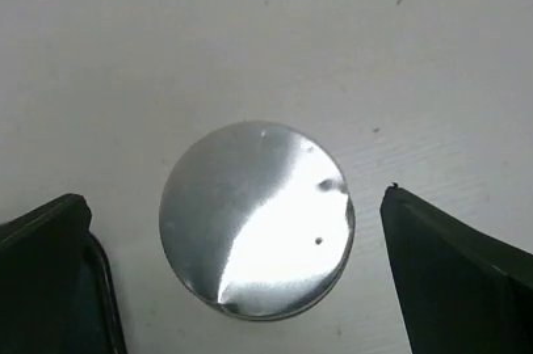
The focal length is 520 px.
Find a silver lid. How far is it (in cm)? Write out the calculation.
Position in the image: (257, 220)
Edge pixels: (256, 121), (256, 320)
Size in pixels = 320 - 121 = 199 px
Physical size ≈ 6.1 cm
Distance = focal length · physical size / size in pixels = 520 · 6.1 / 199 = 15.9 cm
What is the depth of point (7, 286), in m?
0.101
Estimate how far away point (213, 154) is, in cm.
16.3
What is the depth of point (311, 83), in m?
0.330
